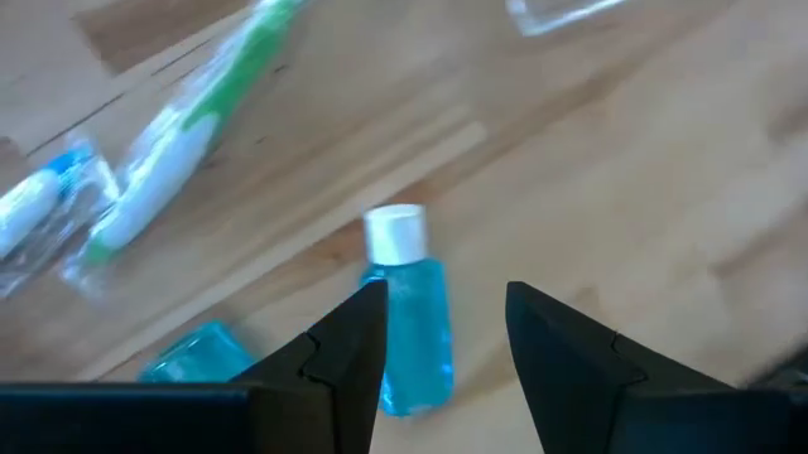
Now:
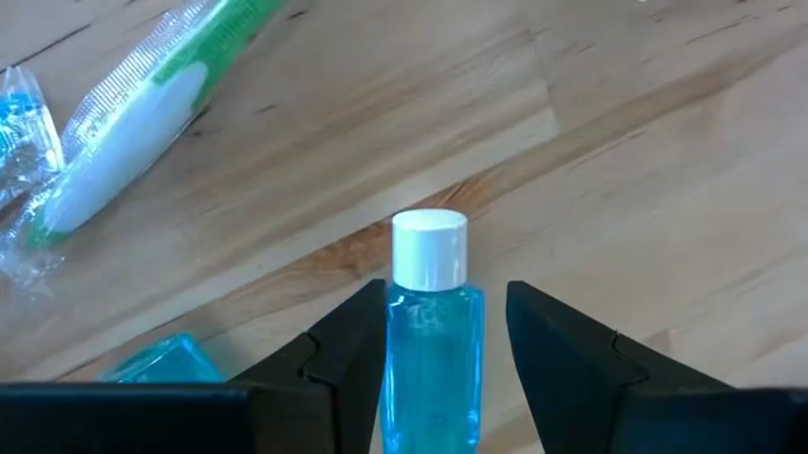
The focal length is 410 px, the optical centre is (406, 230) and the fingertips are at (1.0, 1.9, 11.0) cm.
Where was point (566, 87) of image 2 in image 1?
[487, 103]
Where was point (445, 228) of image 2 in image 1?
[408, 215]
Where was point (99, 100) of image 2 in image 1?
[141, 147]
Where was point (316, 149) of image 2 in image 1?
[303, 167]
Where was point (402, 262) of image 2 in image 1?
[376, 245]
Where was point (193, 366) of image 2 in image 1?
[221, 350]
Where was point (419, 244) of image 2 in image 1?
[390, 229]
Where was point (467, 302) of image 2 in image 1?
[431, 270]
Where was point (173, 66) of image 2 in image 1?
[194, 117]
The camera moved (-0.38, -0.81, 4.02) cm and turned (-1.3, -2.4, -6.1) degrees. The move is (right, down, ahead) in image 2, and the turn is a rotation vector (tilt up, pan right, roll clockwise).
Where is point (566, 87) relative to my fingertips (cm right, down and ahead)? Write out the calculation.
Same point in image 1: (487, 103)
Lens distortion: small
Without the rotation = (487, 103) rotated by (1.3, 2.4, 6.1) degrees = (519, 102)
Parallax in x = 519 - 566 = -47 px
Pixels from centre = 519 - 406 = 113 px
Depth = (focal length * move right - pixels from centre * move ahead) / parallax = (410 * (-0.38) - 113 * 4.02) / (-47) = (-155.8 - 454.26) / (-47) = -610.06 / (-47) = 13.0 cm
Right of the camera = (x - centre x) * depth / focal length = (566 - 406) * 13.0 / 410 = 5.1 cm
Down from the camera = (y - centre y) * depth / focal length = (87 - 230) * 13.0 / 410 = -4.5 cm
Offset = (right, down, depth) - fingertips = (5.1, -4.5, 13.0) - (1.0, 1.9, 11.0) = (4.1, -6.4, 2.0) cm
Between the fingers? no
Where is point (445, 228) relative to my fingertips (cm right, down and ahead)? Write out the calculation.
Same point in image 1: (408, 215)
Lens distortion: small
Without the rotation = (408, 215) rotated by (1.3, 2.4, 6.1) degrees = (427, 207)
Parallax in y = 207 - 228 = -21 px
Pixels from centre = 207 - 230 = -23 px
Depth = (focal length * move down - pixels from centre * move ahead) / parallax = (410 * (-0.81) - (-23) * 4.02) / (-21) = (-332.1 - (-92.46)) / (-21) = -239.64 / (-21) = 11.4 cm
Right of the camera = (x - centre x) * depth / focal length = (445 - 406) * 11.4 / 410 = 1.1 cm
Down from the camera = (y - centre y) * depth / focal length = (228 - 230) * 11.4 / 410 = -0.1 cm
Offset = (right, down, depth) - fingertips = (1.1, -0.1, 11.4) - (1.0, 1.9, 11.0) = (0.1, -2.0, 0.4) cm
Between the fingers? maybe
